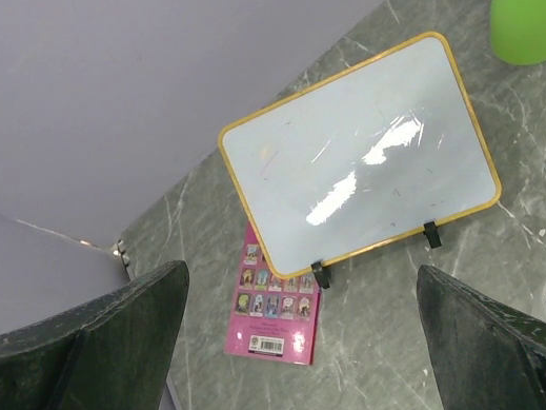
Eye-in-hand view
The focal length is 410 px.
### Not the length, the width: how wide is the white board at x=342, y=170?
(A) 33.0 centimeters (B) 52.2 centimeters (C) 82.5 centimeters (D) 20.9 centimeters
D

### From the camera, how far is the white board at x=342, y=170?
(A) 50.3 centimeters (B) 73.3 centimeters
A

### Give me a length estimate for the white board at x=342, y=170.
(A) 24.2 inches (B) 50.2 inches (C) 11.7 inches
C

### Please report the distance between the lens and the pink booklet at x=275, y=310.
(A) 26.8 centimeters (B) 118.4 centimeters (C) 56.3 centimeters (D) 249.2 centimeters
C

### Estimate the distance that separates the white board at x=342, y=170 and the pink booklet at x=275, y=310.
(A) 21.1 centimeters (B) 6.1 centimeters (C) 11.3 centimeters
A

